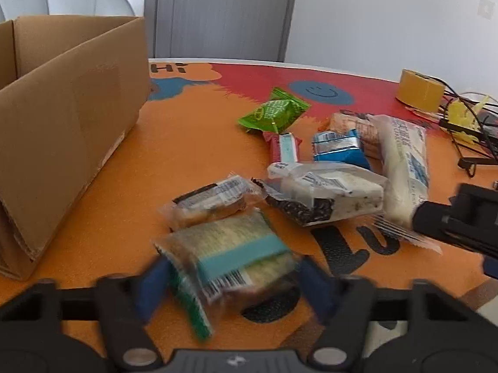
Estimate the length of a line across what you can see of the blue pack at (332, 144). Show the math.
True span: about 4.0 cm
Endpoints: (312, 141), (362, 149)
Apparent span = sqrt((362 - 312)^2 + (149 - 141)^2) = 51 px
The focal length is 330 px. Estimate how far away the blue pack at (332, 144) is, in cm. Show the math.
Depth = focal length * true span / apparent span = 330 * 4.0 / 51 = 25.9 cm
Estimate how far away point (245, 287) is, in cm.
12.7
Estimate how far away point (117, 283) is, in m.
0.093
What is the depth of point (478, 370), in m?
0.044
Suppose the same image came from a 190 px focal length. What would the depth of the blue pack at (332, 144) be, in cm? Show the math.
Depth = focal length * true span / apparent span = 190 * 4.0 / 51 = 14.9 cm
